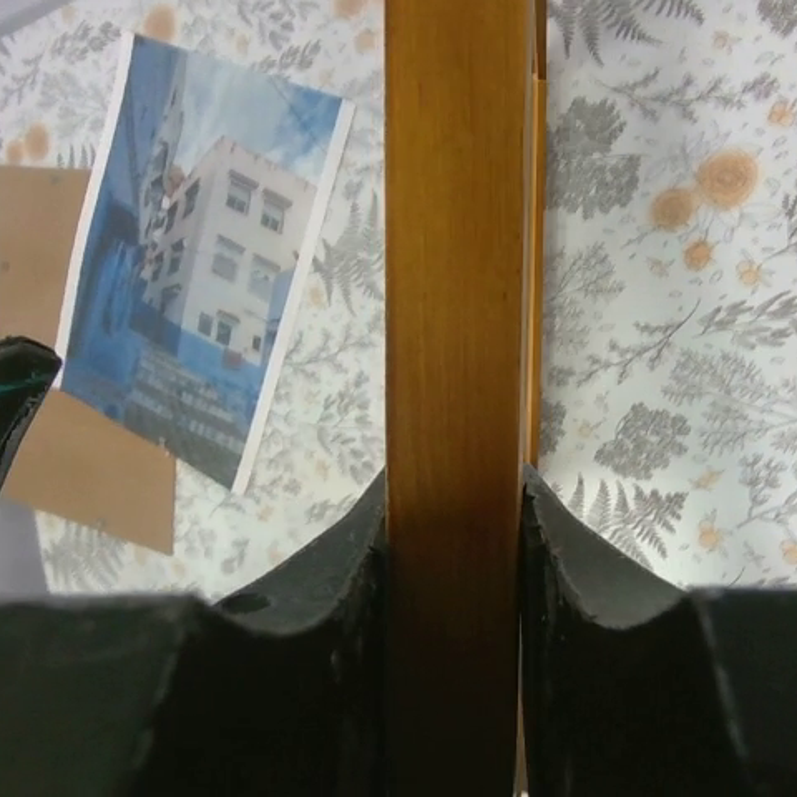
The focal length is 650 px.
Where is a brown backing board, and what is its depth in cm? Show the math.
Location: (457, 57)
Opposite edges: (387, 398), (520, 398)
Size in the image = 520 - 387 = 133 px
True size ~ 1.9 cm
Depth = focal length * true size / size in the image = 650 * 1.9 / 133 = 9.3 cm
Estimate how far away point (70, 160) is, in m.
0.708
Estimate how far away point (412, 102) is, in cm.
8.8
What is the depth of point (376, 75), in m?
0.553
